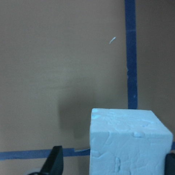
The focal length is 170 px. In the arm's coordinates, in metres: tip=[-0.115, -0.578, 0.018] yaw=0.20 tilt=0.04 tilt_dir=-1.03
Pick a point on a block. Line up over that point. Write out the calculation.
Block: at (130, 142)
Where the gripper would land: (112, 148)
Gap right in the image ≈ 0.009 m
Gap up in the image ≈ 0.025 m
Image right, in the arm's axes = (cos(yaw), sin(yaw)) = (cos(0.20), sin(0.20)) = (0.980, 0.199)
Image up, in the arm's axes = (-sin(yaw), cos(yaw)) = (-0.199, 0.980)
Move = gap right × image right + gap up × image up = 0.009 × (0.980, 0.199) + 0.025 × (-0.199, 0.980) = (0.004, 0.026) m
Target = tip + move = (-0.115, -0.578) + (0.004, 0.026) = (-0.111, -0.552) m
Length of the move = √(0.004² + 0.026²) = 0.026 m
Lined up before moving (within 0.02 m)? 0.026 ≥ 0.02, so no
